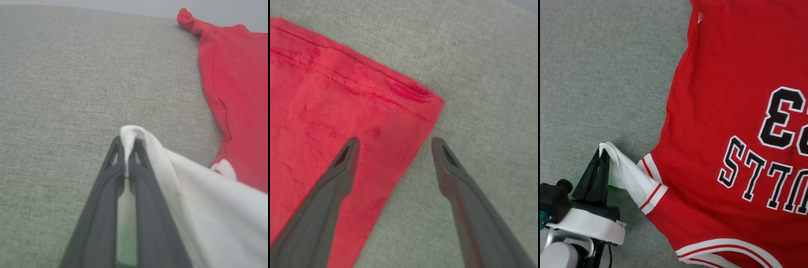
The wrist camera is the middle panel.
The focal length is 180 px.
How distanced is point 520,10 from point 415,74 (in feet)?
0.310

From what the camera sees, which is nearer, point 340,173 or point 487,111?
point 340,173

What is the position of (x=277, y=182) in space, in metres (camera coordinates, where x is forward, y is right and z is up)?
(0.120, -0.088, -0.034)

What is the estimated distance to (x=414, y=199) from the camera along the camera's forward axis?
0.125 metres

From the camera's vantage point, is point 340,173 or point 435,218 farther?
point 435,218

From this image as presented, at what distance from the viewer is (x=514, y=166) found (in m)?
0.129

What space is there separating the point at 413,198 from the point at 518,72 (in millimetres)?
115

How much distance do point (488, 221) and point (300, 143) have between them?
117 millimetres

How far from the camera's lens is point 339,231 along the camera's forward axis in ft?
0.405

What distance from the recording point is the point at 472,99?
127mm

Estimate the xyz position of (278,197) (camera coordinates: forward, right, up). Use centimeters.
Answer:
(12.0, -8.8, -4.5)

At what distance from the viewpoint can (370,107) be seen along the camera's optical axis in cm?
12.2

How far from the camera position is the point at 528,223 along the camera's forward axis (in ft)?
0.432

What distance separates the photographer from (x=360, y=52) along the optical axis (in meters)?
0.122

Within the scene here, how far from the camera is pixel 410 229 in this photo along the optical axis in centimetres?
12.6

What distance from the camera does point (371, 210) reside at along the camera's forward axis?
0.123 meters

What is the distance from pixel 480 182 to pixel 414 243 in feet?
0.203

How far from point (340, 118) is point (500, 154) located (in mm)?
112

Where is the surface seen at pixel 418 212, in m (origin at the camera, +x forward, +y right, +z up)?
(0.126, 0.010, -0.054)

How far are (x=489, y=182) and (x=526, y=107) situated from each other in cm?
5.9

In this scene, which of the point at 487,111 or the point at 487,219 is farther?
the point at 487,111
